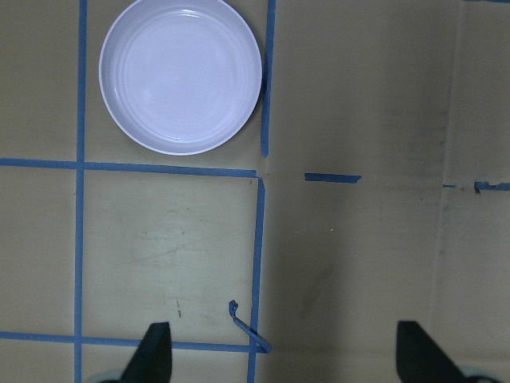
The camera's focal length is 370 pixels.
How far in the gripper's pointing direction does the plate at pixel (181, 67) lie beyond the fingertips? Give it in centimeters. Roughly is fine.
33 cm
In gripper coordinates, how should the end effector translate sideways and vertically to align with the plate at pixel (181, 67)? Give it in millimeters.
Left by 110 mm, up by 184 mm
